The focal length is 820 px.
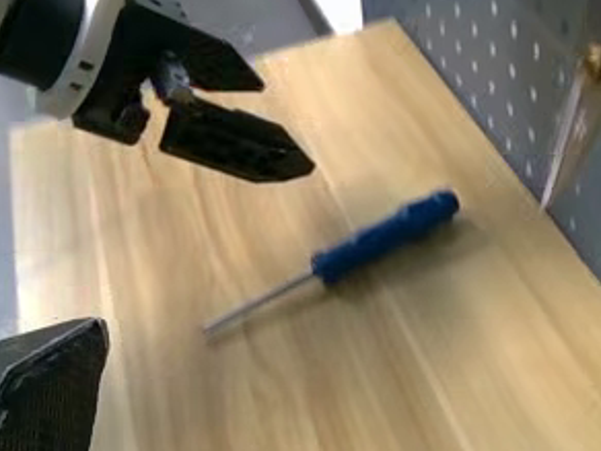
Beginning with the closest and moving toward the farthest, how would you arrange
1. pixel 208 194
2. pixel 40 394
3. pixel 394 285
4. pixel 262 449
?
pixel 40 394 → pixel 262 449 → pixel 394 285 → pixel 208 194

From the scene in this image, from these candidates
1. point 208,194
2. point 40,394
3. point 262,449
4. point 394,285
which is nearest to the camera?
point 40,394

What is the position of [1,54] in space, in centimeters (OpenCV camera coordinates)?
(-12.1, -6.9, 33.6)

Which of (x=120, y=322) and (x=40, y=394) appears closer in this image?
(x=40, y=394)

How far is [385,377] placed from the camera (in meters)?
0.380

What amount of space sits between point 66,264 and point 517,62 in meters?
0.276

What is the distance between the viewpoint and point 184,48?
376 mm

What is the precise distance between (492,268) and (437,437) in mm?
107

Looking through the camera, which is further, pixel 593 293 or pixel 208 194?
pixel 208 194

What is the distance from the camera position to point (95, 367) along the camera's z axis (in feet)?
0.324

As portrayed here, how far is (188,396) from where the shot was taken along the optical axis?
0.389 metres

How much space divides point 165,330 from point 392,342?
0.119 m

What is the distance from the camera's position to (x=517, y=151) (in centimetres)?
46.1

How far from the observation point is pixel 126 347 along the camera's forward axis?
0.420 m

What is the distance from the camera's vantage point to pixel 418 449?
34.7cm

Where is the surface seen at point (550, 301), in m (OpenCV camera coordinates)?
(0.124, 0.038, 0.399)

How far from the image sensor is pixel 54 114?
0.360m

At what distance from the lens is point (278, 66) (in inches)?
23.69

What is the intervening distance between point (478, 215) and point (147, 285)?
0.616ft

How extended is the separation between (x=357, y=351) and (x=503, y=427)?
8.0 centimetres

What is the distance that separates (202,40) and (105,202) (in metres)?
0.170

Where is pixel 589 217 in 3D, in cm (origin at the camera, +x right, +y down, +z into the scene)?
(14.2, -0.4, 39.6)
